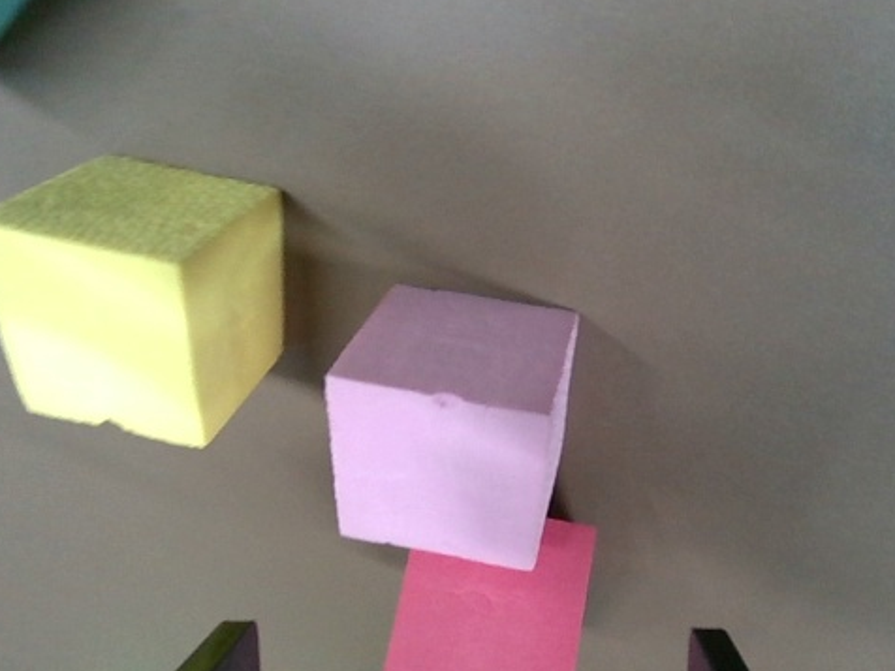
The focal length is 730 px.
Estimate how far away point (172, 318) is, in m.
0.193
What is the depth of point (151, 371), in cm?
20.4
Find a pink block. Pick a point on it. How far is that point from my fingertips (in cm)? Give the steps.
Where the fingertips would meet: at (475, 665), depth ≈ 16.4 cm
Pink block: at (450, 386), depth ≈ 19.6 cm
Ahead = object depth − fingertip depth = 19.6 − 16.4 = 3.2 cm
Right of the fingertips ≈ -0.9 cm
Down from the fingertips ≈ -6.3 cm
Total distance = √(ahead² + right² + down²) = √(3.2² + (-0.9)² + (-6.3)²) = 7.1 cm
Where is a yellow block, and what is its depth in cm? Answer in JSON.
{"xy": [128, 273], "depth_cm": 18.8}
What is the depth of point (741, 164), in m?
0.205
